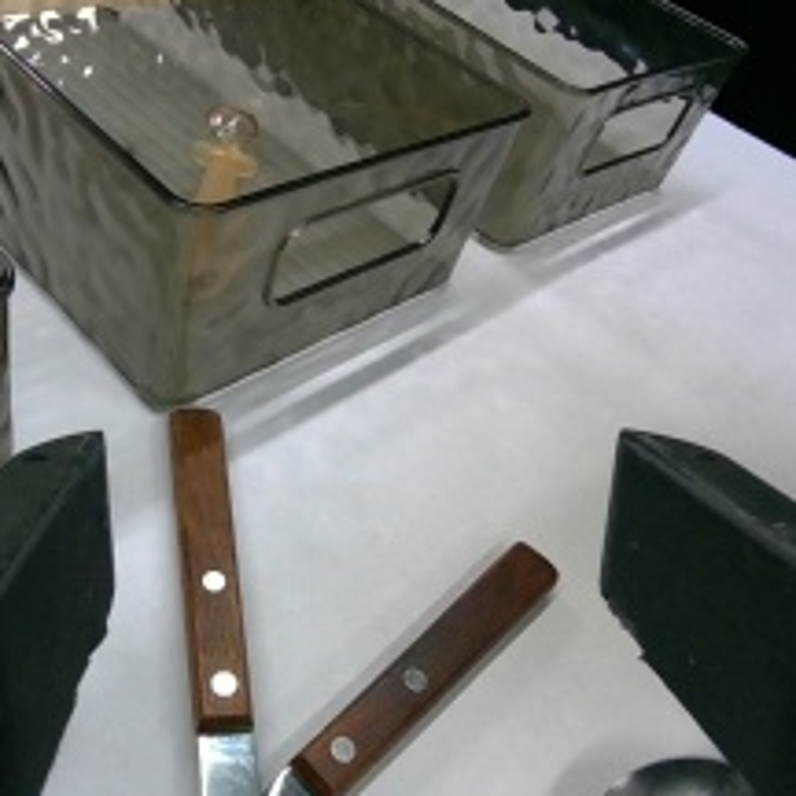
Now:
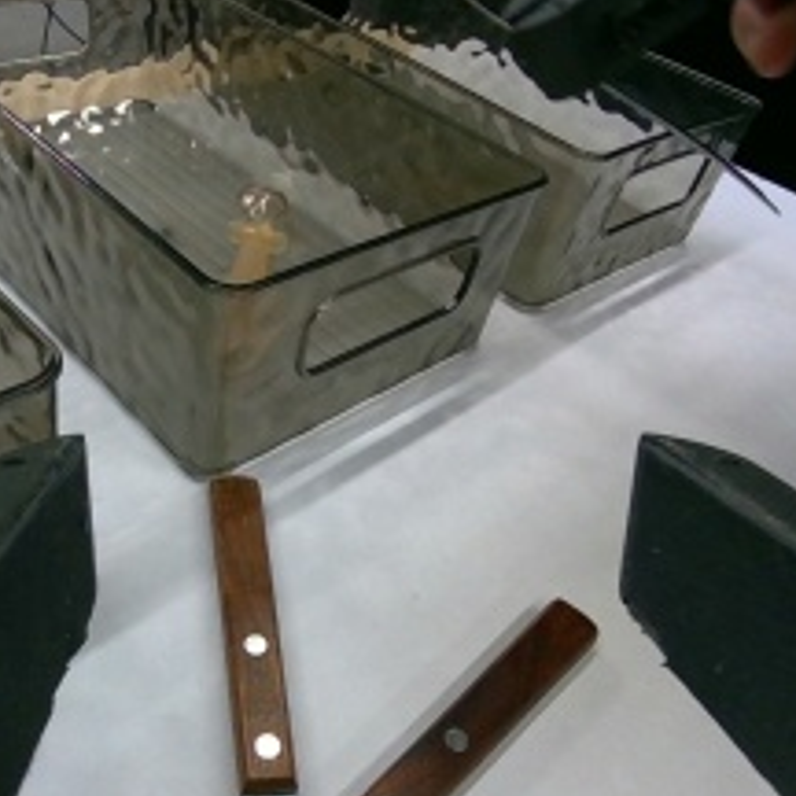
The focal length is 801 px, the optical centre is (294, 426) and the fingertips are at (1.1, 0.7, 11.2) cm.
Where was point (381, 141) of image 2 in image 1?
[358, 65]
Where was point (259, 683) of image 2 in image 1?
[217, 620]
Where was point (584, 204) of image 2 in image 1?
[563, 142]
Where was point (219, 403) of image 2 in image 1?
[181, 331]
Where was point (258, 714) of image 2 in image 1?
[214, 651]
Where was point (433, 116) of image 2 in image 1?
[414, 38]
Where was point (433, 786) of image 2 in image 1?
[390, 726]
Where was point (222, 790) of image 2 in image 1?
[176, 726]
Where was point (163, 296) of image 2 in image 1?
[126, 215]
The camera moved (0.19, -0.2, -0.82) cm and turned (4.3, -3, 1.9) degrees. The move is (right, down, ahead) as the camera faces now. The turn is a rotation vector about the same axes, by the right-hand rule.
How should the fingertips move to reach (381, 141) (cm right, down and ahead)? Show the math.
Match in image 1: (358, 65)
Lens distortion: small, but the shift is too small to rely on once the turn is undone
Depth by eye ~ 33.8 cm
Right of the camera = (x - centre x) * depth / focal length = (381 - 294) * 33.8 / 801 = 3.7 cm
Down from the camera = (y - centre y) * depth / focal length = (141 - 426) * 33.8 / 801 = -12.0 cm
Offset = (right, down, depth) - fingertips = (3.7, -12.0, 33.8) - (1.1, 0.7, 11.2) = (2.6, -12.7, 22.6) cm
Between the fingers? no
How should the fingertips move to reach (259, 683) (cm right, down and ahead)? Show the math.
Match in image 1: (217, 620)
Lens distortion: small
Corrected for the turn = (217, 620) rotated by (-4.3, 3, -1.9) degrees = (266, 686)
Parallax in x = 266 - 259 = 7 px, too small to triangulate
Depth by eye ~ 20.1 cm
Right of the camera = (x - centre x) * depth / focal length = (259 - 294) * 20.1 / 801 = -0.9 cm
Down from the camera = (y - centre y) * depth / focal length = (683 - 426) * 20.1 / 801 = 6.4 cm
Offset = (right, down, depth) - fingertips = (-0.9, 6.4, 20.1) - (1.1, 0.7, 11.2) = (-2.0, 5.7, 8.9) cm
Between the fingers? no
